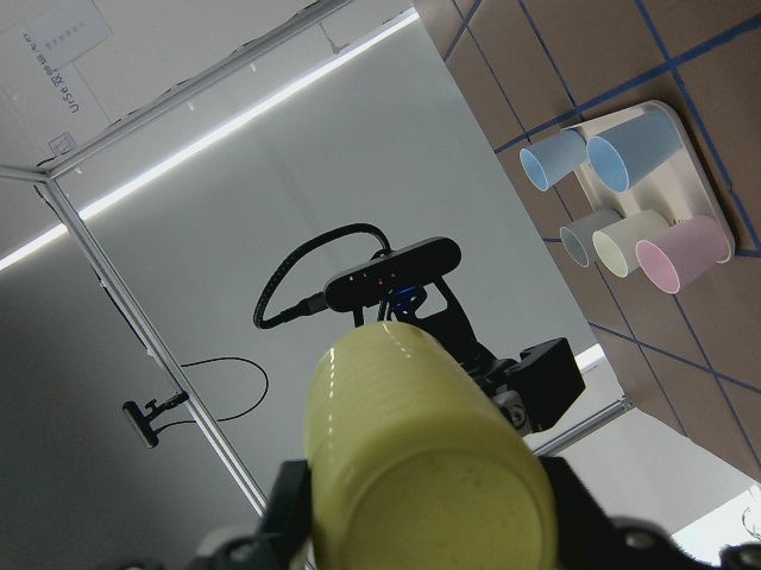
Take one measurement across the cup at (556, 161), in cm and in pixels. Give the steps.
Actual size: about 6.3 cm
Endpoints: (546, 139), (563, 176)
Size in pixels = sqrt((563 - 546)^2 + (176 - 139)^2) = 41 px
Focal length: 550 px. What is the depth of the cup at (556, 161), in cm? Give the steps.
Distance = focal length * actual size / size in pixels = 550 * 6.3 / 41 = 84.5 cm
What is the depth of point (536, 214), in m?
1.270
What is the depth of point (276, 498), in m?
0.138
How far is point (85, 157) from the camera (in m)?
1.222
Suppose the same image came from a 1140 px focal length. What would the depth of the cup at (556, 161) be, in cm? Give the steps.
Distance = focal length * actual size / size in pixels = 1140 * 6.3 / 41 = 175.2 cm
